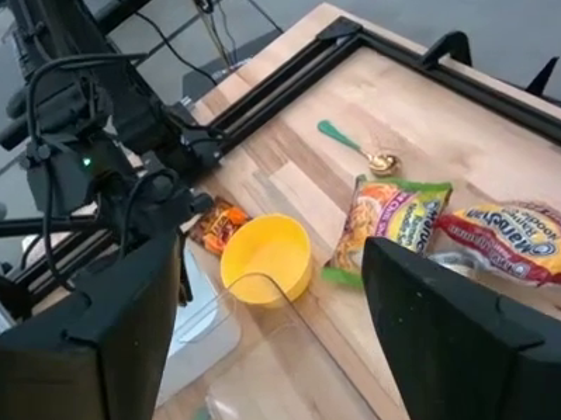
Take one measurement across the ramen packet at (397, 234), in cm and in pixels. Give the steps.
Real span ~ 9.8 cm
Edge pixels: (347, 215), (426, 246)
Span in the image = sqrt((426 - 347)**2 + (246 - 215)**2) = 85 px
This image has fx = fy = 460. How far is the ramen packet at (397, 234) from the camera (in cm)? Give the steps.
Depth = focal length * real span / span in the image = 460 * 9.8 / 85 = 53.0 cm
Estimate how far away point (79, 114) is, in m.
0.457
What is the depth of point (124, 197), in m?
0.469
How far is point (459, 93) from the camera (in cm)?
62.3
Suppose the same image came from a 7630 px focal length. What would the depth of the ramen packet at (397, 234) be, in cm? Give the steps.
Depth = focal length * real span / span in the image = 7630 * 9.8 / 85 = 879.7 cm
